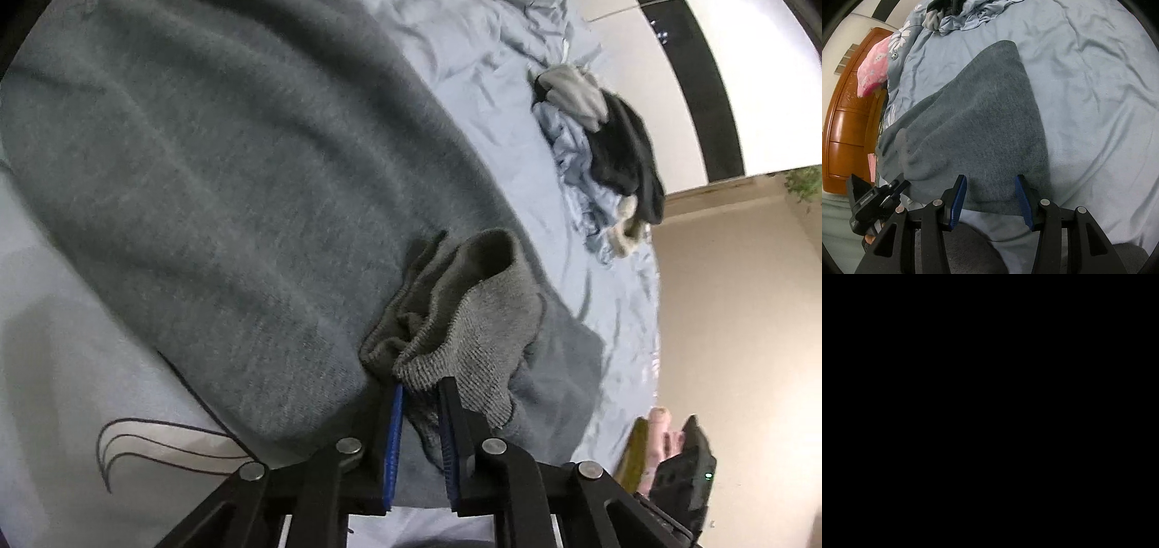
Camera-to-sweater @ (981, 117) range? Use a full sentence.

The sweater @ (981, 117) appears at a camera distance of 13.3 centimetres.

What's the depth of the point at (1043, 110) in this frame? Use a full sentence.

The point at (1043, 110) appears at a camera distance of 12.4 centimetres.

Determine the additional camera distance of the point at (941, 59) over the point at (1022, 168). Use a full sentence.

Along the depth axis, the point at (941, 59) lies beyond the point at (1022, 168) by 12.5 centimetres.

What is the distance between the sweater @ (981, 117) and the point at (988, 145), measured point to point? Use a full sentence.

The distance from the sweater @ (981, 117) to the point at (988, 145) is 2.9 centimetres.

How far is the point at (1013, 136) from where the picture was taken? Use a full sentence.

Seen from the camera, the point at (1013, 136) lies at a depth of 12.3 centimetres.

